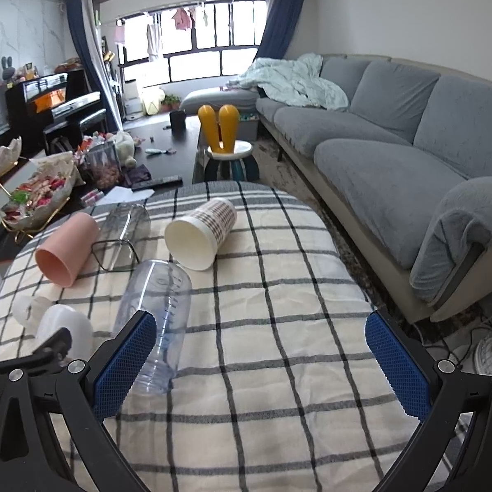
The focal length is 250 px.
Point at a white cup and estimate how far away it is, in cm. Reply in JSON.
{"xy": [194, 238], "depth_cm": 29.2}
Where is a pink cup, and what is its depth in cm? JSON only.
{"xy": [61, 256], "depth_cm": 25.5}
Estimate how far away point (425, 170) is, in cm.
77.0
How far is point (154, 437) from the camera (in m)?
0.158
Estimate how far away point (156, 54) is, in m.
2.999
